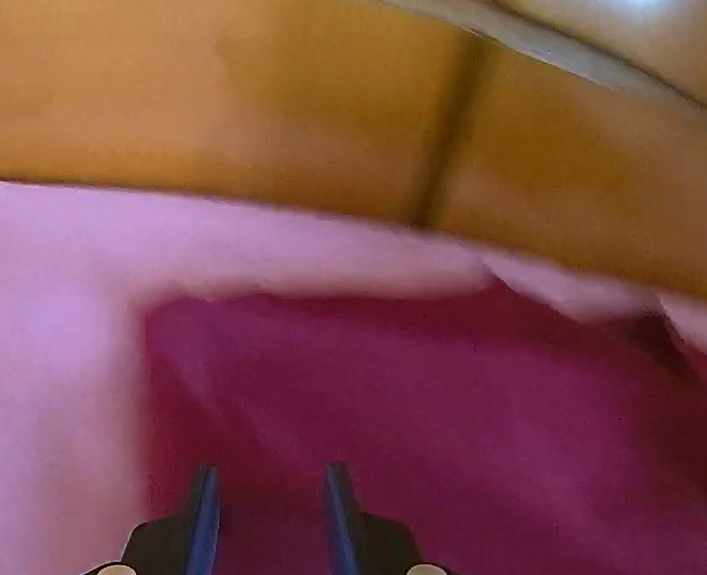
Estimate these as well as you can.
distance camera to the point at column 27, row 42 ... 0.287 meters.
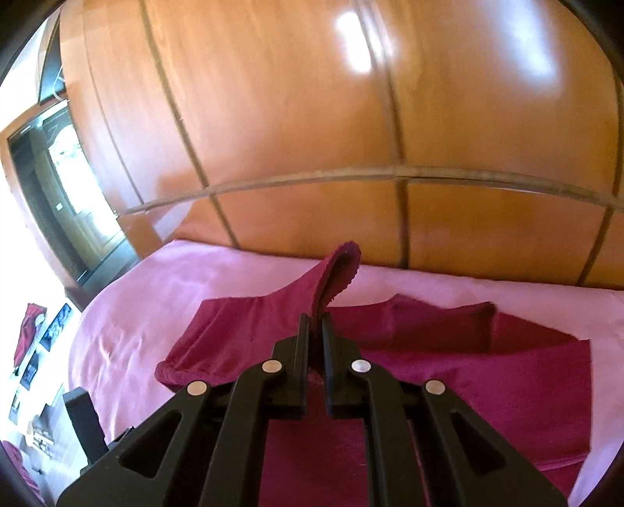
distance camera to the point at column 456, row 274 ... 0.364 meters.
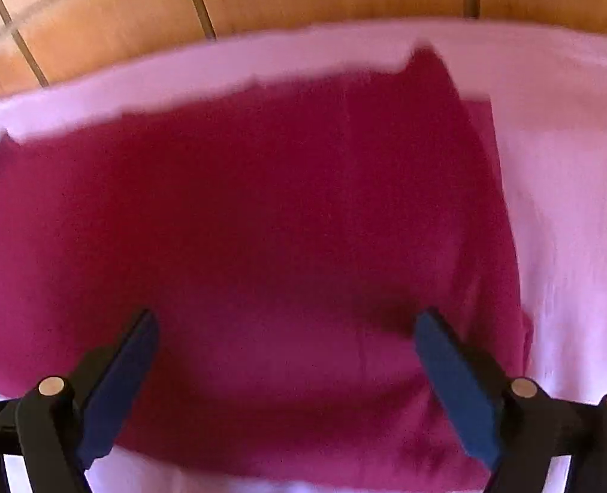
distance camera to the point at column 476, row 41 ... 0.328 meters.
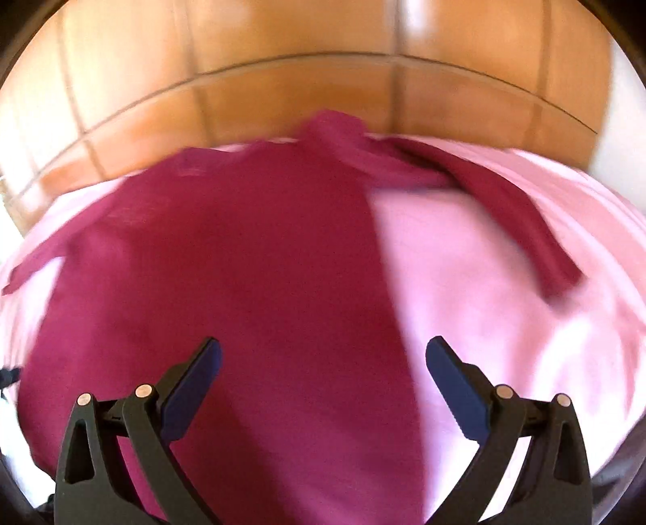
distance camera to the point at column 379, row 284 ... 0.172 meters.
